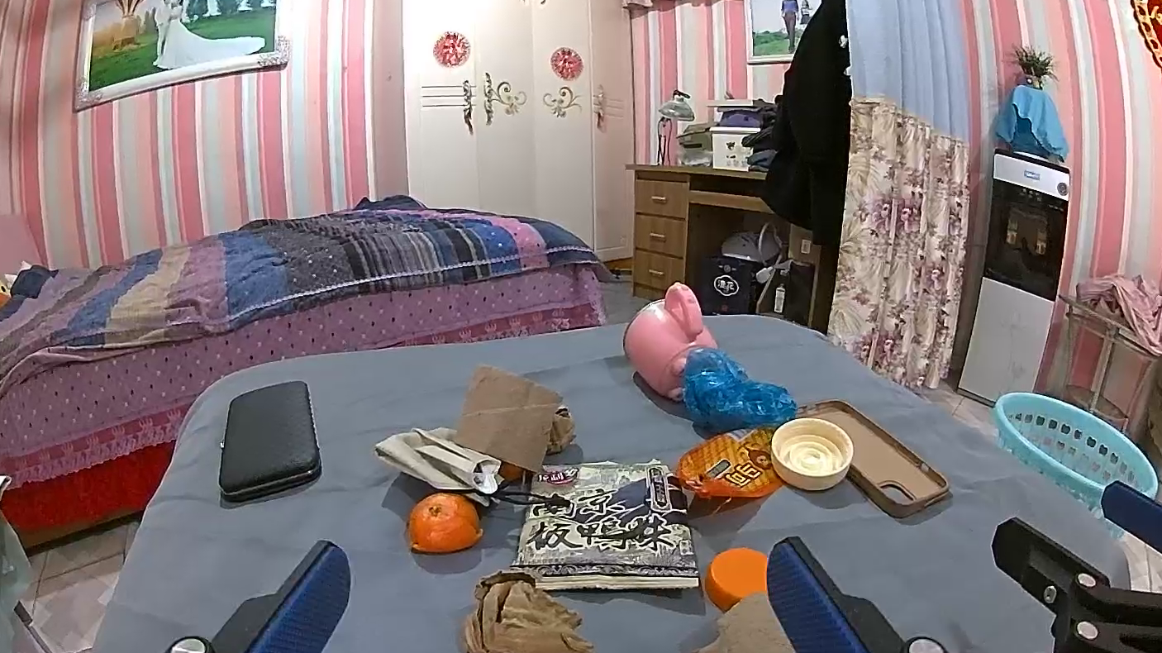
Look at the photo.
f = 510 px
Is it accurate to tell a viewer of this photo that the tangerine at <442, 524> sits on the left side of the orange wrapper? yes
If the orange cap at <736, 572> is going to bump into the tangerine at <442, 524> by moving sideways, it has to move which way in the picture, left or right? left
